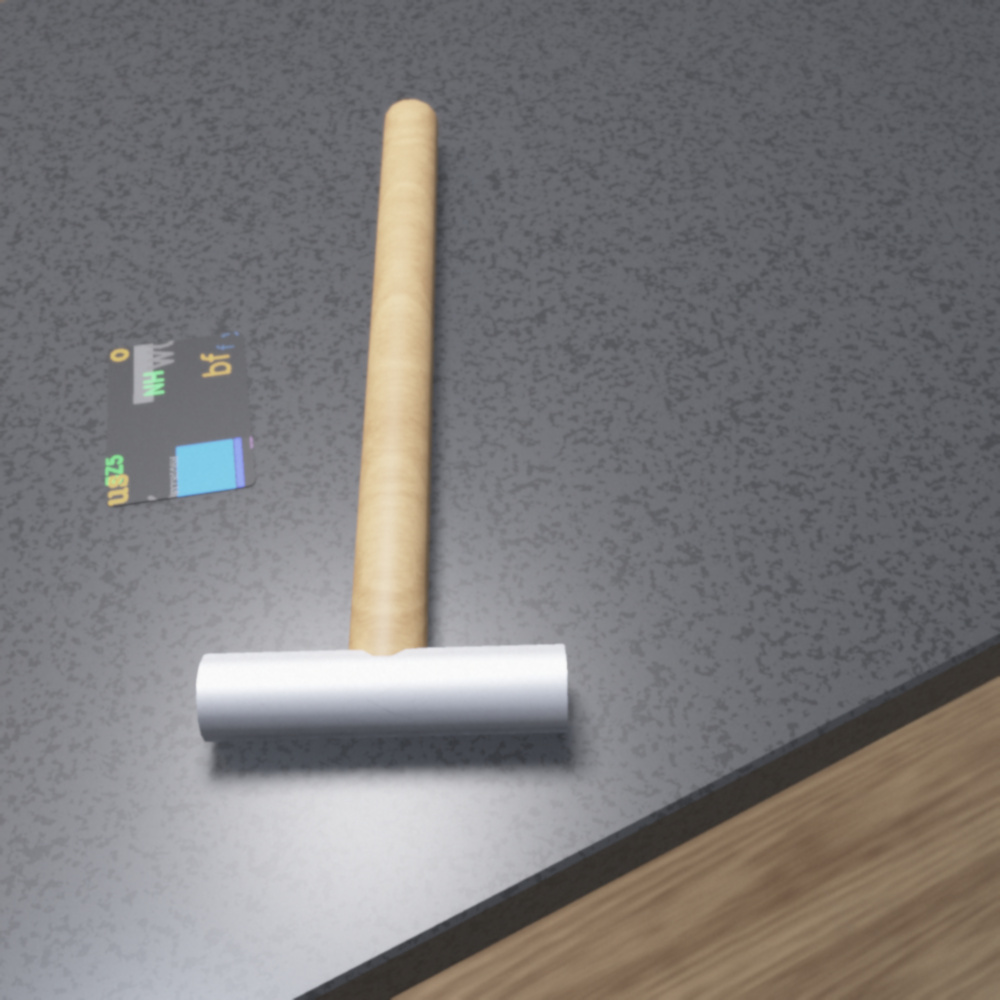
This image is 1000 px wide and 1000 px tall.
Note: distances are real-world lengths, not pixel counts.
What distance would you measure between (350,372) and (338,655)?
0.155m

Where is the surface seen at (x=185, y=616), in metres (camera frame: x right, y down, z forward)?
(-0.105, 0.039, 0.444)

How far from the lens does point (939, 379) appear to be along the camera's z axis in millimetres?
513

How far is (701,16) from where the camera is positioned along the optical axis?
70.0 cm

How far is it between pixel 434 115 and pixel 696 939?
3.140ft

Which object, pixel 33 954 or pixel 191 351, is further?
pixel 191 351

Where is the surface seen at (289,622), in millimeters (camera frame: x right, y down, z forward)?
(-70, 41, 442)

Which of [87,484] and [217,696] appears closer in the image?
[217,696]

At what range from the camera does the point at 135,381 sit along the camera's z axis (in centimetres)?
52.0

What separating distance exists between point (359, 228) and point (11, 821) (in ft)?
0.980

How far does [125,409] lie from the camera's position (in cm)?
51.0

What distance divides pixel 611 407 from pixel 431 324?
7.7 centimetres

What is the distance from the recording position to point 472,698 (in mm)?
393

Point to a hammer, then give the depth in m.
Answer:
[391, 536], 0.432 m

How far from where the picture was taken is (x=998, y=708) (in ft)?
4.854

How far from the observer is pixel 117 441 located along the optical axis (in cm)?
49.8

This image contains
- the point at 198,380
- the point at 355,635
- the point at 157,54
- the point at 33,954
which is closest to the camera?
the point at 33,954

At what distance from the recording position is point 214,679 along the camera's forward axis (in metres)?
0.395
